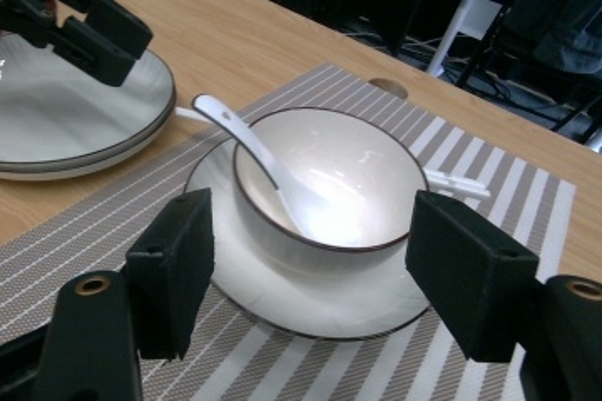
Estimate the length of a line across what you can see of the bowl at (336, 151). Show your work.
Actual span ≈ 11.0 cm
Opposite edges: (238, 183), (427, 183)
Span in the image = 427 - 238 = 189 px
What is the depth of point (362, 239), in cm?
21.2
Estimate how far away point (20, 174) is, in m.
0.229
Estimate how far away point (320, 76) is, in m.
0.429
